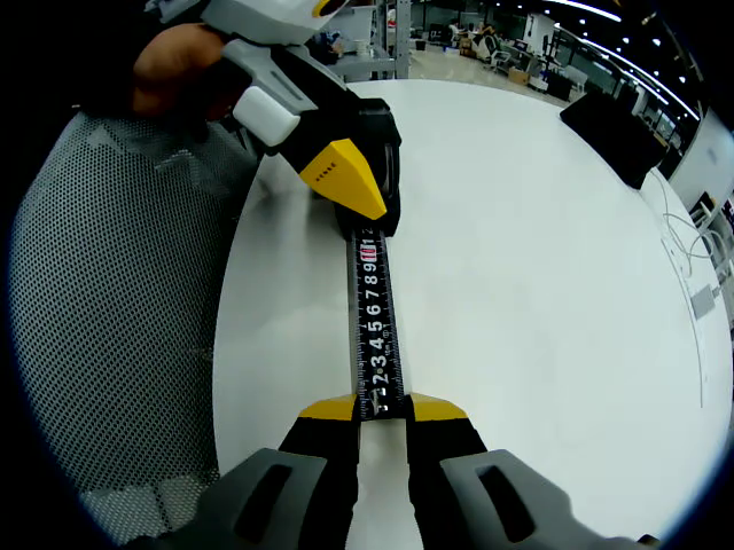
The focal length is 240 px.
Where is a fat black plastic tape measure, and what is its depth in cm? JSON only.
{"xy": [381, 392], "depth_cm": 11.5}
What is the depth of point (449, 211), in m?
0.186
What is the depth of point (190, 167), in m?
0.158
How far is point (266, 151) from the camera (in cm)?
10.9
